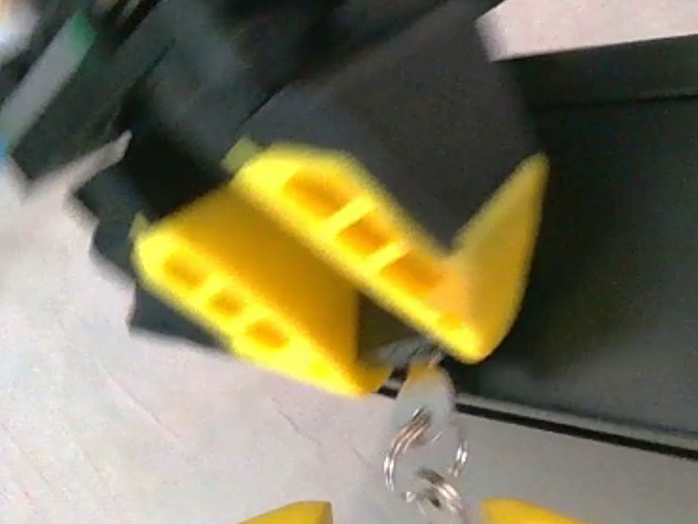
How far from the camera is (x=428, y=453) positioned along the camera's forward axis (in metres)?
0.163

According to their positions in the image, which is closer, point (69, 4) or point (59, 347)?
point (69, 4)

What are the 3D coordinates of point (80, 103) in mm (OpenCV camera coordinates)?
(-45, -27, 128)

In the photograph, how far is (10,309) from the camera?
0.489 m

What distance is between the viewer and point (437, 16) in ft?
0.439

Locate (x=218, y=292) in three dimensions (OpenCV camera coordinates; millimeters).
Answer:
(-27, 6, 158)

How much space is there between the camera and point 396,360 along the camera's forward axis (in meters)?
0.167

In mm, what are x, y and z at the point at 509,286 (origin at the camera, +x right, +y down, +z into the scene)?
(32, 5, 147)

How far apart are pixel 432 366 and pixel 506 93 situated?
59 millimetres

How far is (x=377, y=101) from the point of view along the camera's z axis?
11.4cm

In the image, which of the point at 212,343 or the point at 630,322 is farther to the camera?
the point at 212,343

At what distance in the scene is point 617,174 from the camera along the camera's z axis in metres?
0.157

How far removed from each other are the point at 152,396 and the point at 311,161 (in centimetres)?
33.4

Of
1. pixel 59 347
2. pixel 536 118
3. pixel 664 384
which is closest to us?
pixel 664 384

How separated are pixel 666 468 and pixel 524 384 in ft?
0.693

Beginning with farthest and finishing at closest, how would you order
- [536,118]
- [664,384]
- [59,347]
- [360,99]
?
[59,347], [536,118], [664,384], [360,99]

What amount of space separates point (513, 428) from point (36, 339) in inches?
11.56

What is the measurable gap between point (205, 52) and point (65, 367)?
38.0cm

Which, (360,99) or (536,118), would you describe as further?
(536,118)

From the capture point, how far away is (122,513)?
1.233 ft

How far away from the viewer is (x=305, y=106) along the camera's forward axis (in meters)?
0.107

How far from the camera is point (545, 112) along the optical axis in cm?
17.1
